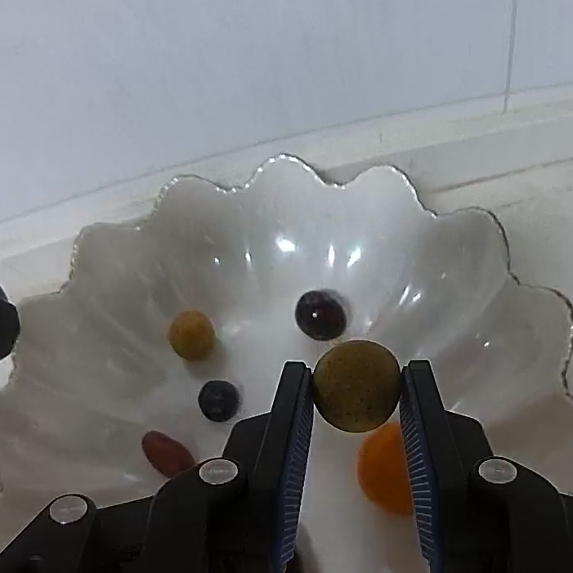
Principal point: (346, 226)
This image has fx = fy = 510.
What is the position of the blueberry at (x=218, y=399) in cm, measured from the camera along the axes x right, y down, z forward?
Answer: [-7.0, 8.2, 24.4]
